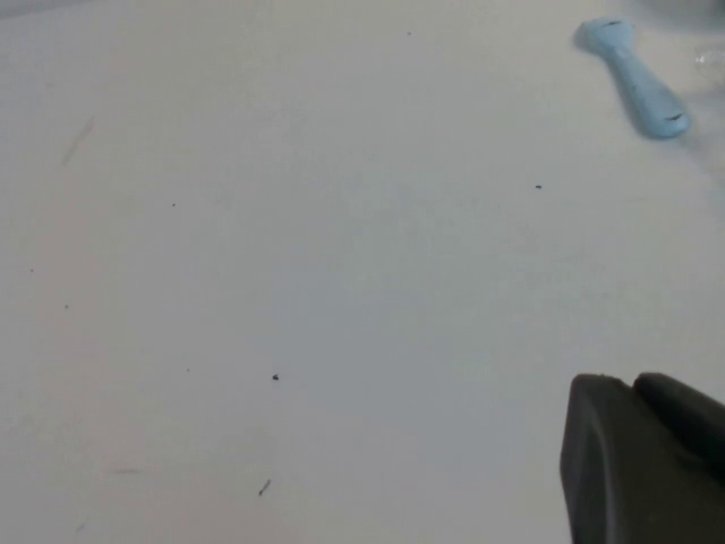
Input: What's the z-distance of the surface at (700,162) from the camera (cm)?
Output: 35.1 centimetres
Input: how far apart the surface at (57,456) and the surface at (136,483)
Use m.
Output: 0.043 metres
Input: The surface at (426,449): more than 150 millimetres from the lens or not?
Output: yes
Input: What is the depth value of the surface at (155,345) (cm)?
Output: 32.8 centimetres
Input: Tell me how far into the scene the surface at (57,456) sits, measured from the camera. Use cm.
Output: 29.7 centimetres
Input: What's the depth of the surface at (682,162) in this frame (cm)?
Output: 35.2 centimetres
